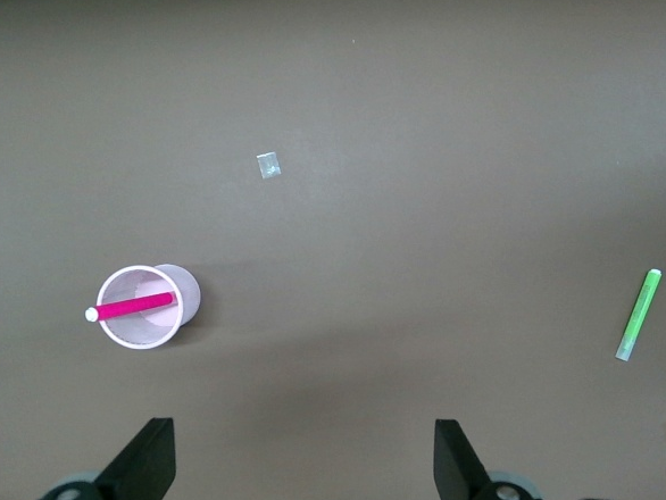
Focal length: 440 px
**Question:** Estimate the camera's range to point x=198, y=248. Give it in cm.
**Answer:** About 56.1 cm

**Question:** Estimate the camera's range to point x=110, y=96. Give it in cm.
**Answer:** About 54.7 cm

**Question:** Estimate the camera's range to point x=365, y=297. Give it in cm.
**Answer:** About 57.6 cm

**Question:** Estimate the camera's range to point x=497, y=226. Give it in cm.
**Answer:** About 58.3 cm

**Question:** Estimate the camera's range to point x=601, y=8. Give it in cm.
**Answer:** About 58.1 cm

